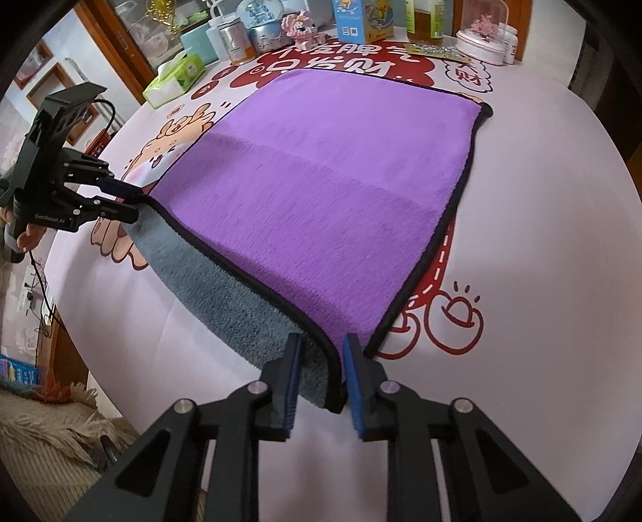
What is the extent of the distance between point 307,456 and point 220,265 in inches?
5.43

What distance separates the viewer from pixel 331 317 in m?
0.150

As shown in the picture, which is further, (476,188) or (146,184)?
(146,184)

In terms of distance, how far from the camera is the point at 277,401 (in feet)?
0.238

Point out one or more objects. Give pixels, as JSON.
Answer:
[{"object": "pink dome", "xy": [481, 36]}, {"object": "blue box", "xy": [361, 20]}, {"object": "tissue pack", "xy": [176, 78]}]

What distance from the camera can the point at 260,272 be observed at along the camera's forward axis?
0.167 meters

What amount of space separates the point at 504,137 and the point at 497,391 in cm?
25.0

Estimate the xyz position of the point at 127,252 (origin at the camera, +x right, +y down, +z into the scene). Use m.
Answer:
(-0.218, -0.026, 0.211)

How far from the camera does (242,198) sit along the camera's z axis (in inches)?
7.65

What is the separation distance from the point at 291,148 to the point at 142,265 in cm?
18.6

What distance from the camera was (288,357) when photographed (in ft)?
0.310

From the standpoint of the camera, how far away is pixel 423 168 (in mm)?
175

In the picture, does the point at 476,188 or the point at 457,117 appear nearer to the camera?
the point at 476,188

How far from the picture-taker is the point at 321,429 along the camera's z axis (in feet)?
0.430

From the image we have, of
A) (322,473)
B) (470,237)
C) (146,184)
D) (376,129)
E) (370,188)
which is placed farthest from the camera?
(146,184)

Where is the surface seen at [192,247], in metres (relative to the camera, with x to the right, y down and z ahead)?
(-0.096, -0.021, 0.164)

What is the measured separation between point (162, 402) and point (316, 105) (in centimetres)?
32.8

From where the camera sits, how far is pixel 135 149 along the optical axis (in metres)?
0.298
